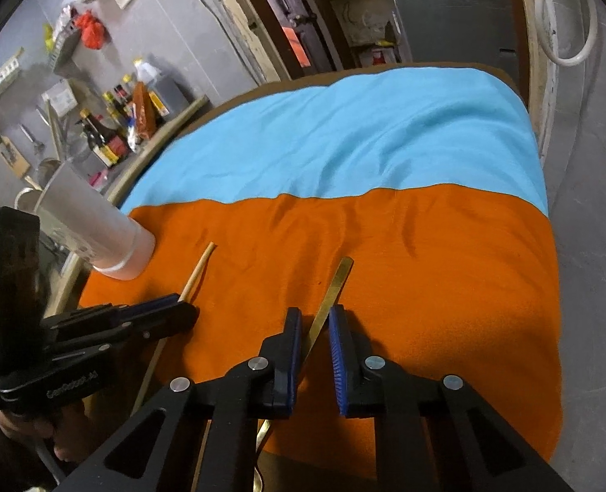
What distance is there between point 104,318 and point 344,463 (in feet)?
0.573

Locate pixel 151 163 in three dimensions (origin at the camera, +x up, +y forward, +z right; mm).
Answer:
(212, 541, -387)

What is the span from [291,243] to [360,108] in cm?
13.1

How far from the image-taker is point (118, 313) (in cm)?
14.0

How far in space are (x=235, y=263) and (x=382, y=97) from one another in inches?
7.02

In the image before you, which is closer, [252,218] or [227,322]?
[227,322]

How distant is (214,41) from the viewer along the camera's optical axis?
0.485 metres

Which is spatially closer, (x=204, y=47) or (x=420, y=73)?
(x=420, y=73)

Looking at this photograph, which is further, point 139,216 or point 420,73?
point 139,216

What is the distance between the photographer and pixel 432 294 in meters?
0.106

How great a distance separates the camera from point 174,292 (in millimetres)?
176

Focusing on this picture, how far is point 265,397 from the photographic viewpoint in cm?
6.6

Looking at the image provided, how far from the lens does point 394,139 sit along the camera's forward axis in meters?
0.162

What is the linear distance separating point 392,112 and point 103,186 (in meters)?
0.979

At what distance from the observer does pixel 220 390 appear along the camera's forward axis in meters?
0.063

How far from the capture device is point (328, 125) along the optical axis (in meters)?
0.199

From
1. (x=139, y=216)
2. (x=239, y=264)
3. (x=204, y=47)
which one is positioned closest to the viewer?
(x=239, y=264)

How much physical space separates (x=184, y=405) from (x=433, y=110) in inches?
8.66

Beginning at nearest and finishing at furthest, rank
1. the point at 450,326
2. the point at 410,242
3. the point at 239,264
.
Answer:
the point at 450,326
the point at 410,242
the point at 239,264

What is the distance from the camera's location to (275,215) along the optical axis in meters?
0.175

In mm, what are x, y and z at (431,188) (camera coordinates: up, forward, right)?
(35, 137, 77)

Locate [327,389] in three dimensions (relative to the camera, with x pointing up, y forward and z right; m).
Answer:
(-0.064, 0.101, 0.011)

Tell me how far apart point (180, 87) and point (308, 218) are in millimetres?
785
